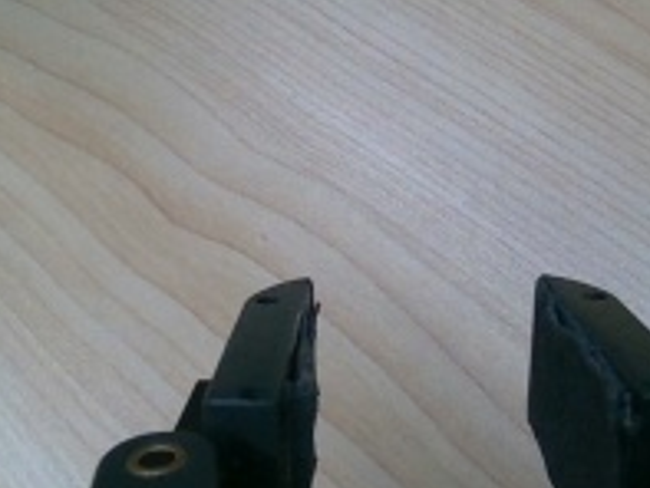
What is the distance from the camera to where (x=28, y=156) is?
0.20 m

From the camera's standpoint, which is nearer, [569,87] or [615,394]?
[615,394]

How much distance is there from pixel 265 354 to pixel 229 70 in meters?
0.14

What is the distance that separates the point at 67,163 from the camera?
0.644 feet

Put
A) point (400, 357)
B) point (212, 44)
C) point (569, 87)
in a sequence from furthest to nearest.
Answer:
point (212, 44)
point (569, 87)
point (400, 357)

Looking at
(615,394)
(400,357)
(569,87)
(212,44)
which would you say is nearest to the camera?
(615,394)

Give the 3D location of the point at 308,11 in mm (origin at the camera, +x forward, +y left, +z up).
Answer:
(207, 4, 65)

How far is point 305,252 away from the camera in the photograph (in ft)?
0.57

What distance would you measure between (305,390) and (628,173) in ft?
0.39

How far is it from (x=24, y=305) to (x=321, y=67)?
0.10 m

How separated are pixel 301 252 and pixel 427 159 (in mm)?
39

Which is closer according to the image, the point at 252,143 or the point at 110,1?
the point at 252,143

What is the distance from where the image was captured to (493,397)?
0.15 meters

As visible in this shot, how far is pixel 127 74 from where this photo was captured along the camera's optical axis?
0.21 meters

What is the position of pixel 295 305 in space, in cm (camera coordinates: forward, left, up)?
(9.4, 0.4, -0.8)

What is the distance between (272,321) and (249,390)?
1.7cm

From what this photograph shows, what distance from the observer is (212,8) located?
0.698 ft

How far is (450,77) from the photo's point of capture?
0.622 feet

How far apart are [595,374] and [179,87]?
154mm

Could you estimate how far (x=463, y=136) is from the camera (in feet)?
0.59

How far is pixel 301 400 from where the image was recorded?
8.1cm

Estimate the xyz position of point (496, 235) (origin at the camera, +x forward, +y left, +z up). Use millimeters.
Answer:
(168, -41, 2)
